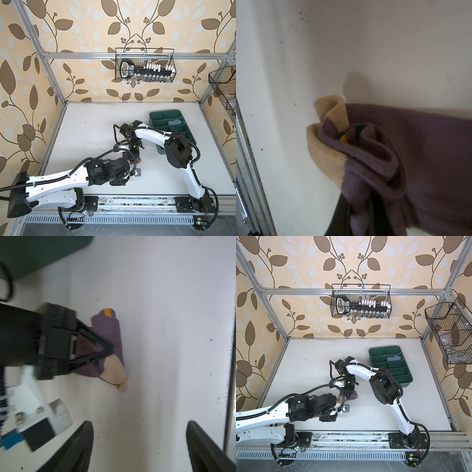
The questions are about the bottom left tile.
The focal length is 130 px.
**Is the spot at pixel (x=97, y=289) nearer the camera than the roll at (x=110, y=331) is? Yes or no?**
No.

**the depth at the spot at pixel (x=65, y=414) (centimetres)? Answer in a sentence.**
The estimated depth of the spot at pixel (x=65, y=414) from the camera is 17.7 centimetres.

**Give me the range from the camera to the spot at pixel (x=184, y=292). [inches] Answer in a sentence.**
The camera sees the spot at pixel (x=184, y=292) at a depth of 7.1 inches.

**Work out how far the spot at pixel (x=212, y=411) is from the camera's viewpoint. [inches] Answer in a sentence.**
The range from the camera to the spot at pixel (x=212, y=411) is 6.6 inches.

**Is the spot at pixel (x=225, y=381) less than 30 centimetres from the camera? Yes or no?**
Yes.

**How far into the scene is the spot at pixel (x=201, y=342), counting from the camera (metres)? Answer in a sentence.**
In this image, the depth of the spot at pixel (x=201, y=342) is roughly 0.171 metres.

